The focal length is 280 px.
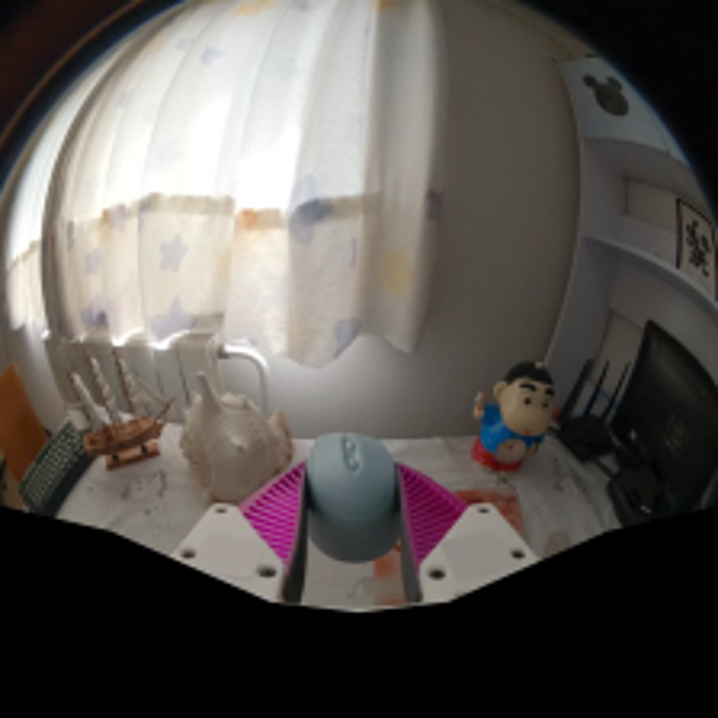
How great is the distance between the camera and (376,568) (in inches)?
11.78

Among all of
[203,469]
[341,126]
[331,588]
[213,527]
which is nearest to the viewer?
[213,527]

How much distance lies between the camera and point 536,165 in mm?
482

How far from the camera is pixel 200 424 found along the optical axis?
341 millimetres

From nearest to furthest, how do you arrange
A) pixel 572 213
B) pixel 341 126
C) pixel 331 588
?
1. pixel 331 588
2. pixel 341 126
3. pixel 572 213

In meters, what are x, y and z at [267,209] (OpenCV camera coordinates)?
(-0.170, -0.275, 0.450)

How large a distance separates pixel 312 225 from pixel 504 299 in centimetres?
51.8

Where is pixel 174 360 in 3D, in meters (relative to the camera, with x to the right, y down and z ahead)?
(-0.444, 0.007, 0.568)

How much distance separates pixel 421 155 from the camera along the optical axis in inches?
16.42

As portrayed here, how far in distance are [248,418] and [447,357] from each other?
20.97 inches

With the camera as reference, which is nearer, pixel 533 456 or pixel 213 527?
pixel 213 527

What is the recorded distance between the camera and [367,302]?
0.62m

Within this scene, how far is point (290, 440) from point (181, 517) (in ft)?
0.83

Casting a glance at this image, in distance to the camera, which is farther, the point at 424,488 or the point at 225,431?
the point at 225,431

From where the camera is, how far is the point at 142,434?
352 mm

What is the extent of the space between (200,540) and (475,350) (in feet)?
2.48

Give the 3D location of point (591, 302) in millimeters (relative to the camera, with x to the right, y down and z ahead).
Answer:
(730, -173, 635)

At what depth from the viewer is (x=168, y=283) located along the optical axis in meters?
0.50

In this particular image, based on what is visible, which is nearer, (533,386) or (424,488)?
(424,488)

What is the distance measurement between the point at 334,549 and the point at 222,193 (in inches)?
25.84

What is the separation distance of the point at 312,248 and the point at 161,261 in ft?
1.15

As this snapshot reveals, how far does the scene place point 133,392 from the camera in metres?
0.32

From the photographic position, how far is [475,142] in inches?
18.37
